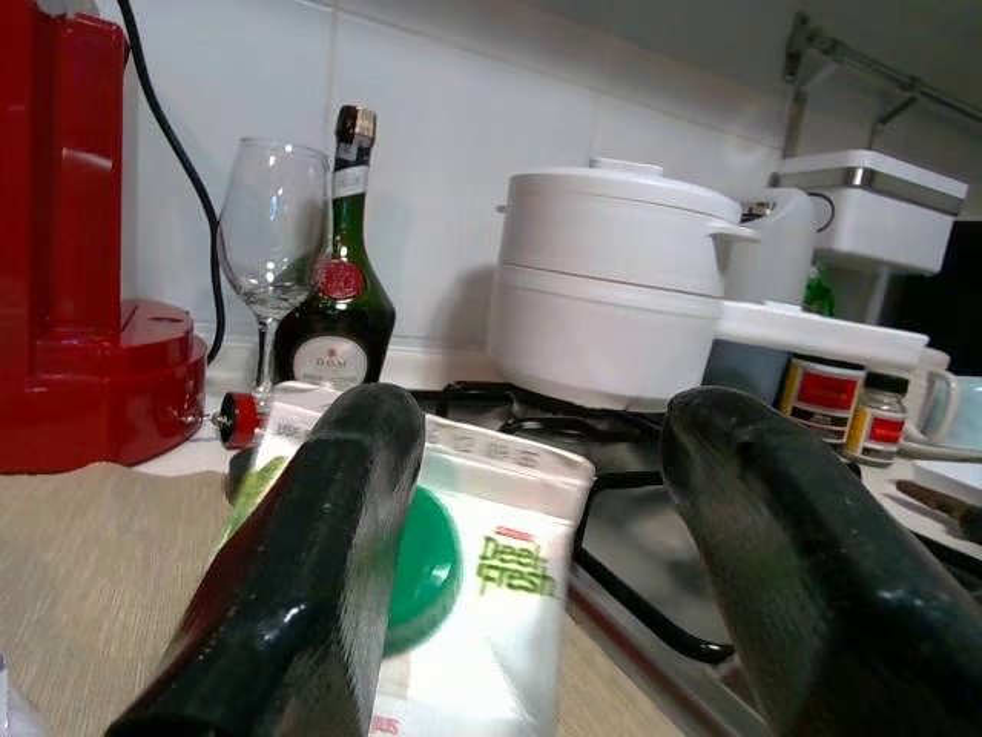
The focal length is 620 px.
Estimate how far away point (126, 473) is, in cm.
33.6
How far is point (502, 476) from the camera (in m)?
0.145
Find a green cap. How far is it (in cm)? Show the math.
Pixel: (427, 568)
Endpoints: (417, 644), (440, 502)
Apparent size = sqrt((440 - 417)^2 + (644 - 502)^2) = 144 px
Physical size: about 2.9 cm
Depth = focal length * physical size / apparent size = 620 * 2.9 / 144 = 12.5 cm
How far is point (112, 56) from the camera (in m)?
0.339
